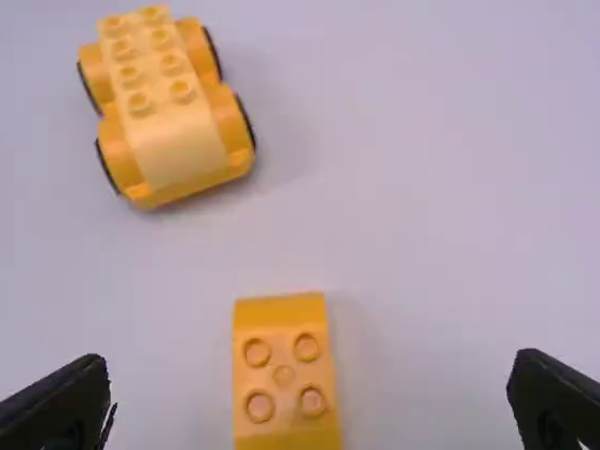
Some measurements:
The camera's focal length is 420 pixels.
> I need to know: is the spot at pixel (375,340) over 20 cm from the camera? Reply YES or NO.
NO
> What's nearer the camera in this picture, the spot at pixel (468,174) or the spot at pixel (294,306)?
the spot at pixel (294,306)
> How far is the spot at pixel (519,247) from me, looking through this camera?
17.3 cm
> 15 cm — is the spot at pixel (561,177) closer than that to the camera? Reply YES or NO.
NO
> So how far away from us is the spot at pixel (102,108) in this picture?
18.0 cm
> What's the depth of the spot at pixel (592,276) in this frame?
16.6 cm
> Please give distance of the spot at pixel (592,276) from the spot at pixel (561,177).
4.8 cm
